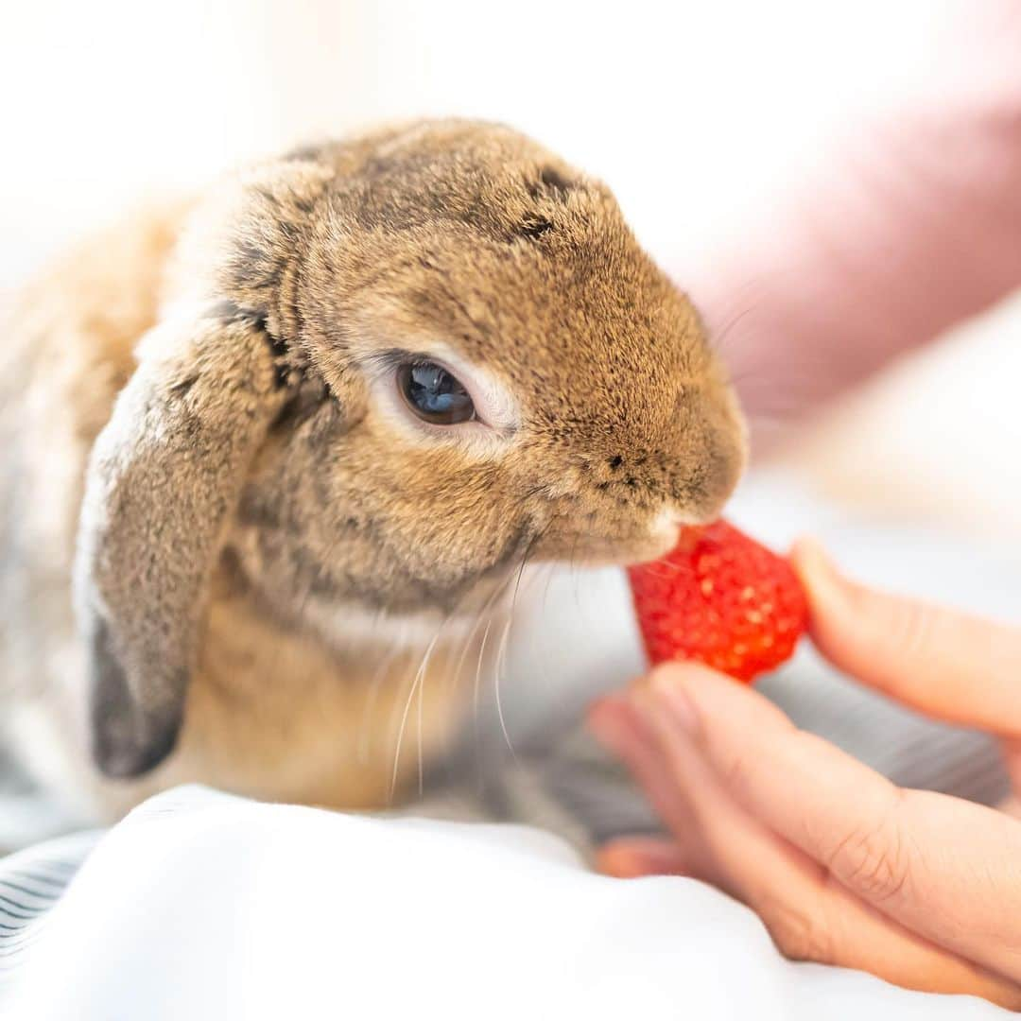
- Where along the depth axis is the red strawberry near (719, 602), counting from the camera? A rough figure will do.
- Maybe 22cm.
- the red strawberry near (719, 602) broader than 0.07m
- No
